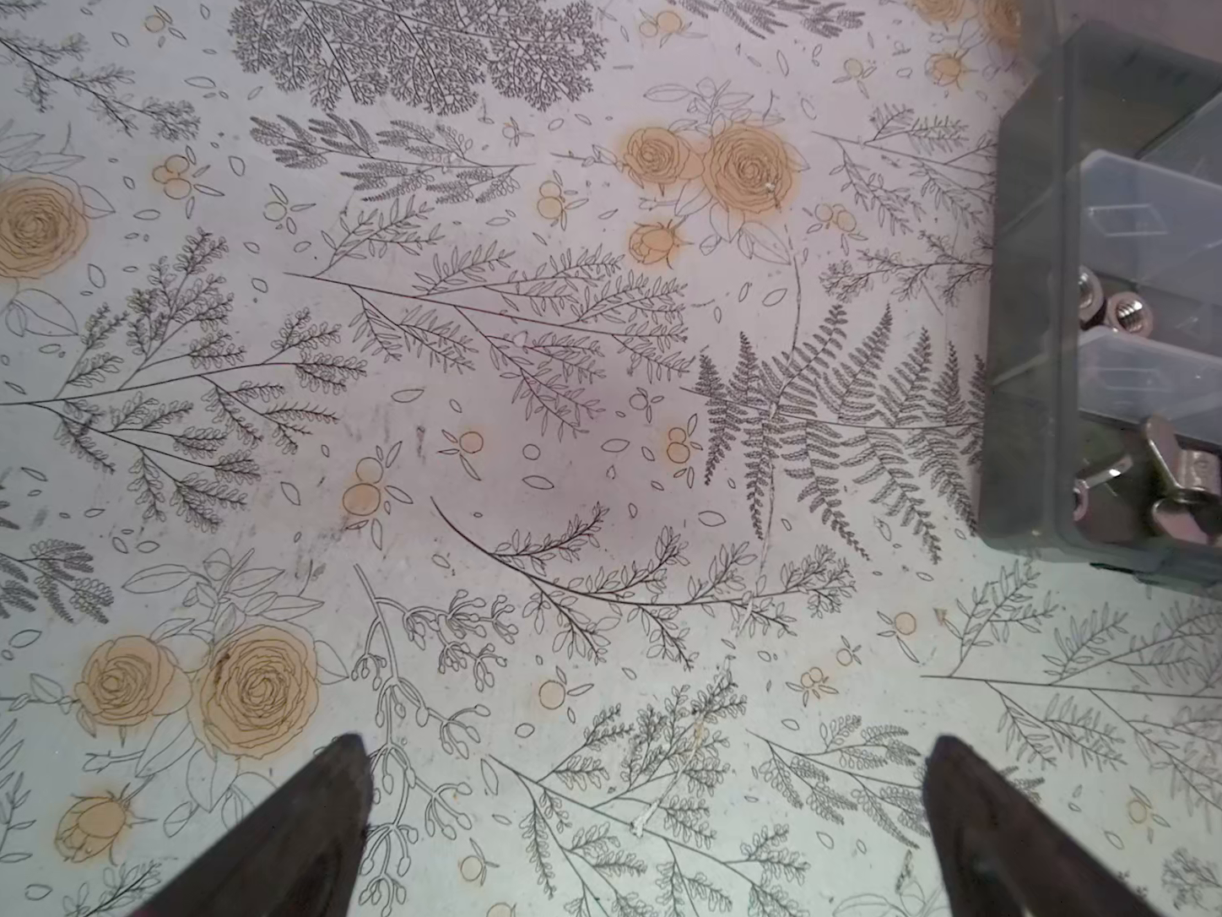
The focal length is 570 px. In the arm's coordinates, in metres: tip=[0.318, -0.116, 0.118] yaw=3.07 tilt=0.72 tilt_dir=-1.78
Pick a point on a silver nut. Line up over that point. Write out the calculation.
Silver nut: pixel (1126, 306)
Going straight down, the gripper lands at: (606, 679)
Gap right in the image ≈ 0.224 m
Gap up in the image ≈ 0.140 m
Image right, in the arm's axes = (cos(yaw), sin(yaw)) = (cos(3.07), sin(3.07)) = (-0.997, 0.072)
Image up, in the arm's axes = (-sin(yaw), cos(yaw)) = (-0.072, -0.997)
Move = gap right × image right + gap up × image up = 0.224 × (-0.997, 0.072) + 0.140 × (-0.072, -0.997) = (-0.233, -0.123) m
New position = tip + move = (0.318, -0.116) + (-0.233, -0.123) = (0.085, -0.239) m
Length of the move = √((-0.233)² + (-0.123)²) = 0.263 m
Already lined up (within 0.02 m)? 0.263 ≥ 0.02, so no
